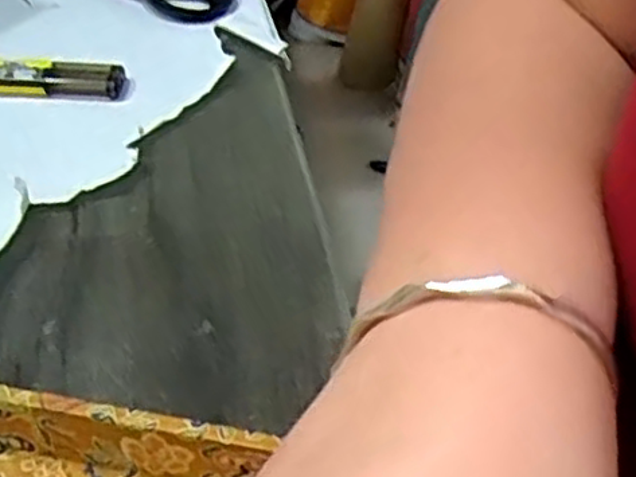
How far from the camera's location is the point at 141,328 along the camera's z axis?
12.71 inches

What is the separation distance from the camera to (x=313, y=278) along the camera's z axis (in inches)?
13.54

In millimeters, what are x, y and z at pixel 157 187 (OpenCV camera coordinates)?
(-70, -22, 381)

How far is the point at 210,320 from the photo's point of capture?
0.322 metres

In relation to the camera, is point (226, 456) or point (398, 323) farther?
point (226, 456)

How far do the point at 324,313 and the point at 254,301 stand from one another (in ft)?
0.096

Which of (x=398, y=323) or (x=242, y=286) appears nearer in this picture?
(x=398, y=323)

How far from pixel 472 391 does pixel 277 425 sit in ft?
0.435

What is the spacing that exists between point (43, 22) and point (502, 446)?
38.7 cm

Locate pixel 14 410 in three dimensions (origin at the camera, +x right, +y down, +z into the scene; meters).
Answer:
(-0.090, 0.051, 0.256)

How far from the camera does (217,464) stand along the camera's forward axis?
0.256m

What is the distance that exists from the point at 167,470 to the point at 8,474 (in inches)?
1.95

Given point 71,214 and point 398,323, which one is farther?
point 71,214

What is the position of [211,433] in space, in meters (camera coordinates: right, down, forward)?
(-0.031, 0.056, 0.250)

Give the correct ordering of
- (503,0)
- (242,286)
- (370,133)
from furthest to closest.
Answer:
1. (370,133)
2. (242,286)
3. (503,0)

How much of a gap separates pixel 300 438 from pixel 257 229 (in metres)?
0.186

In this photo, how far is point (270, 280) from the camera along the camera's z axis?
0.347m

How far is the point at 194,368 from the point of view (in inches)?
12.10

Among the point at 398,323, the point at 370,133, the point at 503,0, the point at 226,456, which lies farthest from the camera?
the point at 370,133

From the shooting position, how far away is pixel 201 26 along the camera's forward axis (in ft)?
1.573

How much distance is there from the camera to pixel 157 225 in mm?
367

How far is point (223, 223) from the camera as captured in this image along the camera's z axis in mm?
374

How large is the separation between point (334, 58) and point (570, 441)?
147.5 centimetres
